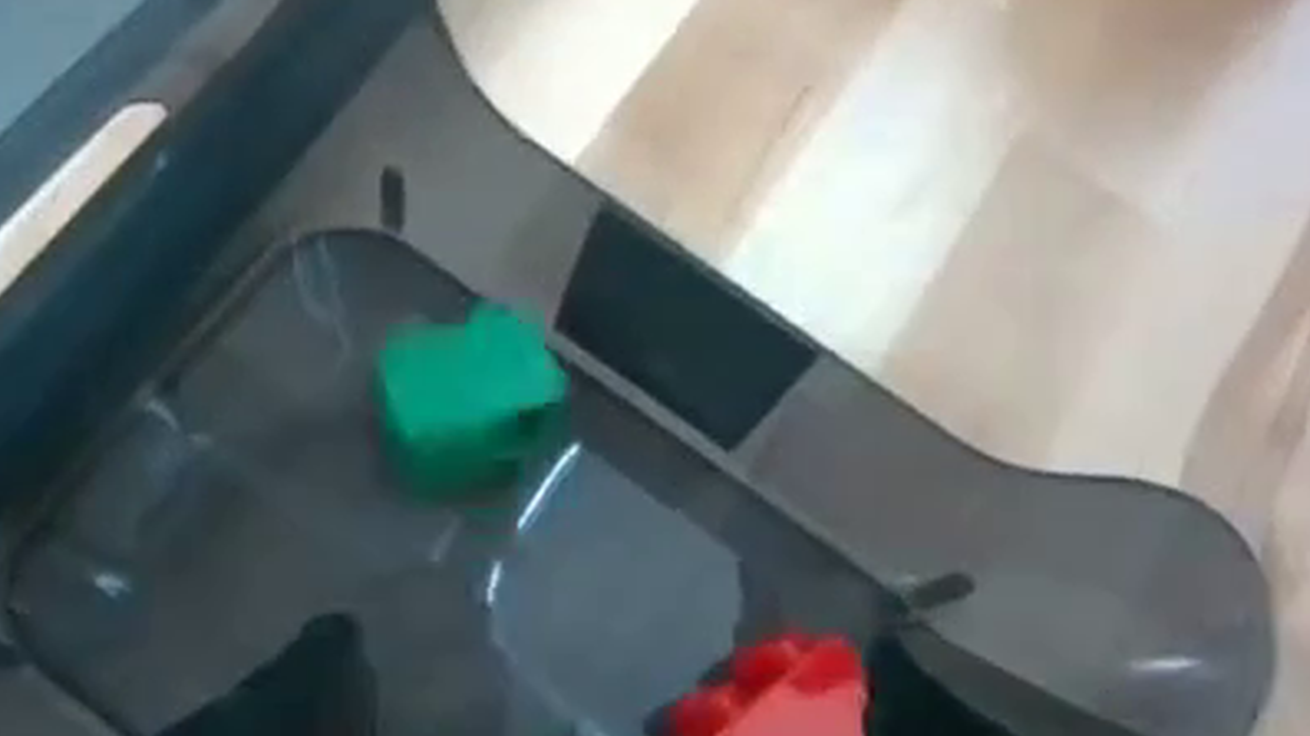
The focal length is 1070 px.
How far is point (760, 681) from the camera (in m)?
0.196
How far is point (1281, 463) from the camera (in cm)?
25.6
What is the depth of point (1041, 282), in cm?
26.3
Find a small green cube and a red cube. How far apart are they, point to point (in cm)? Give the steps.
Small green cube: pixel (470, 374), depth ≈ 19.7 cm
Red cube: pixel (763, 731), depth ≈ 18.9 cm
Offset across the image ≈ 8.2 cm
Depth offset = 19.7 - 18.9 = 0.8 cm
Total distance = sqrt(offset across the image^2 + depth offset^2) = sqrt(8.2^2 + 0.8^2) = 8.2 cm
